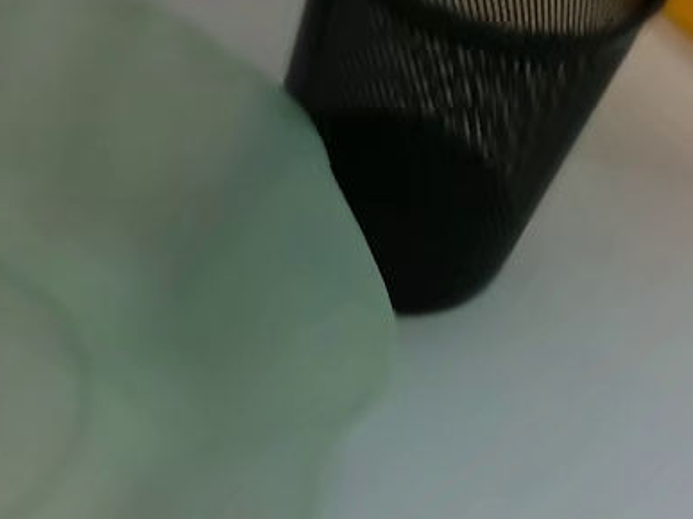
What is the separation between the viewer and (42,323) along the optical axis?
0.914 feet

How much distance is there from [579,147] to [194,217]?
0.493ft

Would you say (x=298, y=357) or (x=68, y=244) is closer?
(x=298, y=357)

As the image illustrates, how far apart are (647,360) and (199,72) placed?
151 mm

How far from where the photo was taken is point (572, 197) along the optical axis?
358 millimetres

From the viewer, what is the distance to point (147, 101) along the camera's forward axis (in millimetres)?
284

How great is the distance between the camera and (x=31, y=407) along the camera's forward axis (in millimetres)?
262

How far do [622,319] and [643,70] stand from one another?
0.396 feet

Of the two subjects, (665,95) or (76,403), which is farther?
(665,95)

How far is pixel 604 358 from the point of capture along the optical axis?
1.040 ft

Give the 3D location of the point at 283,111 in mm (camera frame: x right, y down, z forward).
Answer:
(-16, -37, 273)

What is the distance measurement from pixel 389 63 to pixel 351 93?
0.055 feet

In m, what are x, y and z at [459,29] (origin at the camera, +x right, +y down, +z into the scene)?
(0.023, -0.048, 0.234)

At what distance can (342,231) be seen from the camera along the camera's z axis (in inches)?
10.05

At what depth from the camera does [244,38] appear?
375mm

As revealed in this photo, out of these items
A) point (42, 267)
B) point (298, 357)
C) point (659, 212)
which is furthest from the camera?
point (659, 212)

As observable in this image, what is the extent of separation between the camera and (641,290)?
0.338m

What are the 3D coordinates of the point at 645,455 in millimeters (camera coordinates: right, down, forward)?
(80, 53, 299)

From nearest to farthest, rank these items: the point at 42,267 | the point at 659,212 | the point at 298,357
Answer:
the point at 298,357
the point at 42,267
the point at 659,212

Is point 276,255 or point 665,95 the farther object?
point 665,95

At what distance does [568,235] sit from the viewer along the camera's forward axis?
347 millimetres

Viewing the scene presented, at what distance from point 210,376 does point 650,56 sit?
0.229 m

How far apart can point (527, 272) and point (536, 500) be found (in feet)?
0.253
